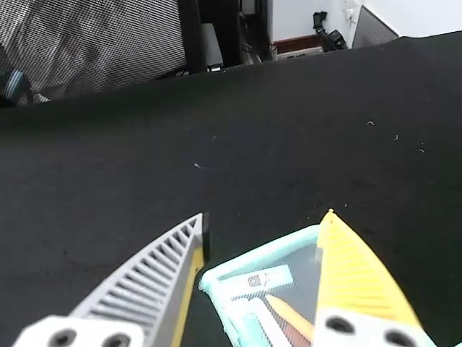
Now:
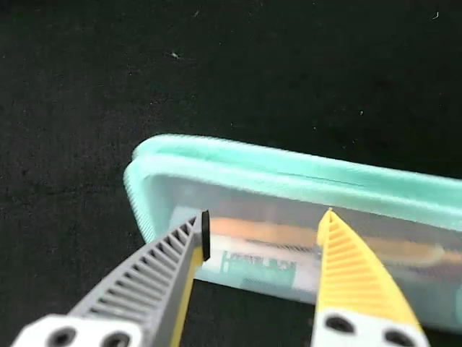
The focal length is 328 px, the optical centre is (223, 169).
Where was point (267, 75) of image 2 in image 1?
[269, 180]
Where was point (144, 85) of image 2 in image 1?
[172, 187]
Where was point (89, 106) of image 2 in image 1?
[126, 202]
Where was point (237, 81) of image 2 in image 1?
[245, 184]
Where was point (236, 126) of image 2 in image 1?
[244, 218]
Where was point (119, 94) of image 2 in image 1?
[151, 193]
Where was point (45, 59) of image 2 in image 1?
[96, 168]
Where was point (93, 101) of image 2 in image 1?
[130, 198]
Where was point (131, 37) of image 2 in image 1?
[164, 153]
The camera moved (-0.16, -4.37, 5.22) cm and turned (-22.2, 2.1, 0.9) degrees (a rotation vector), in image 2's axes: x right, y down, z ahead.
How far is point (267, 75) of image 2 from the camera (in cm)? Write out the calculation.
Match in image 1: (269, 180)
Lens distortion: small
With the camera's turn undone = (269, 180) rotated by (22.2, -2.1, -0.9) degrees = (258, 47)
Shift in y = 47 - 75 = -28 px
Pixels from centre = 47 - 169 = -122 px
Depth = (focal length * move down - pixels from centre * move ahead) / shift = (328 * (-4.37) - (-122) * 5.22) / (-28) = (-1433.36 - (-636.84)) / (-28) = -796.52 / (-28) = 28.4 cm
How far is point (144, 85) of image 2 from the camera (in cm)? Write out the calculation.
Match in image 1: (172, 187)
Lens distortion: small
With the camera's turn undone = (172, 187) rotated by (22.2, -2.1, -0.9) degrees = (155, 56)
Shift in y = 56 - 85 = -29 px
Pixels from centre = 56 - 169 = -113 px
Depth = (focal length * move down - pixels from centre * move ahead) / shift = (328 * (-4.37) - (-113) * 5.22) / (-29) = (-1433.36 - (-589.86)) / (-29) = -843.5 / (-29) = 29.1 cm
